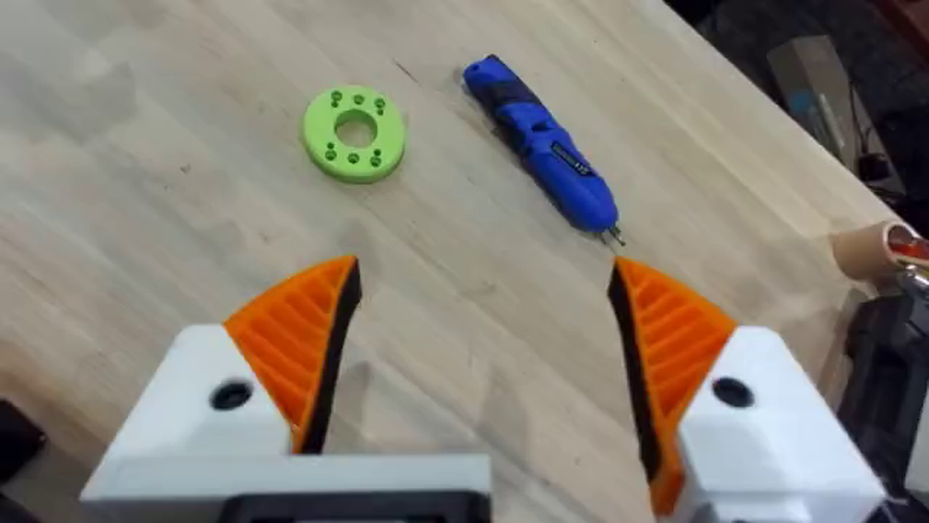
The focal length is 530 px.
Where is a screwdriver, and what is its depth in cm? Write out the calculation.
Position in the image: (537, 138)
Opposite edges: (527, 169), (569, 137)
Span in the image = √((569 − 527)² + (169 − 137)²) = 53 px
Actual span ≈ 4.9 cm
Distance from the camera = focal length × actual span ÷ span in the image = 530 × 4.9 ÷ 53 = 49.0 cm
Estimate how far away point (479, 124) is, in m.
0.53
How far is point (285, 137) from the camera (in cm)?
47.1
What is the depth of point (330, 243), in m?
0.46
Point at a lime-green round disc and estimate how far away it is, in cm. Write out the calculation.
Position in the image: (350, 102)
Opposite edges: (304, 134), (404, 134)
Span in the image = 404 − 304 = 100 px
Actual span ≈ 8.7 cm
Distance from the camera = focal length × actual span ÷ span in the image = 530 × 8.7 ÷ 100 = 46.1 cm
